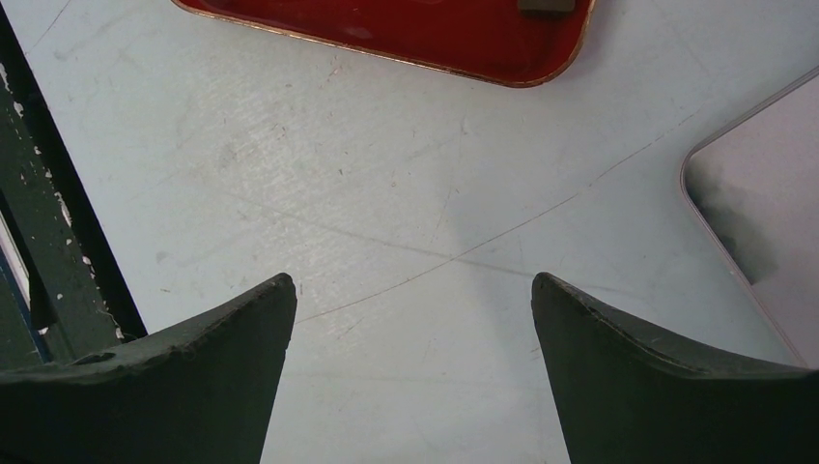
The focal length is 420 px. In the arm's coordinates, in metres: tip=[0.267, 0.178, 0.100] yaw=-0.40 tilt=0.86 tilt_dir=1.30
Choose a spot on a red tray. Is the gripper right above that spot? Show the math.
Red tray: pixel (467, 38)
Going straight down, the gripper lands at: (438, 258)
Error right in the picture ≈ 0.019 m
Error up in the picture ≈ 0.122 m
Picture right, in the arm's axes = (cos(yaw), sin(yaw)) = (cos(-0.40), sin(-0.40)) = (0.921, -0.389)
Picture up, in the arm's axes = (-sin(yaw), cos(yaw)) = (0.389, 0.921)
Move = error right × picture right + error up × picture up = 0.019 × (0.921, -0.389) + 0.122 × (0.389, 0.921) = (0.065, 0.105) m
Goal = tip + move = (0.267, 0.178) + (0.065, 0.105) = (0.332, 0.283) m
Length of the move = √(0.065² + 0.105²) = 0.123 m
Lined up (within 0.02 m)? 0.123 ≥ 0.02, so no
